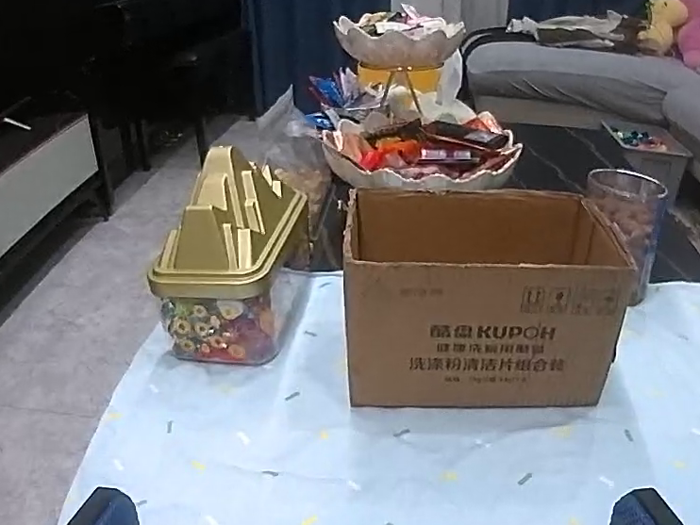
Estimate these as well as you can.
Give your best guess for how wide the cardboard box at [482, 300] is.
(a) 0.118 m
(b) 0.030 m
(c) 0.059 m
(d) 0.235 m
d
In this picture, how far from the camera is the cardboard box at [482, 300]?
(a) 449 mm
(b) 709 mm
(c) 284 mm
a
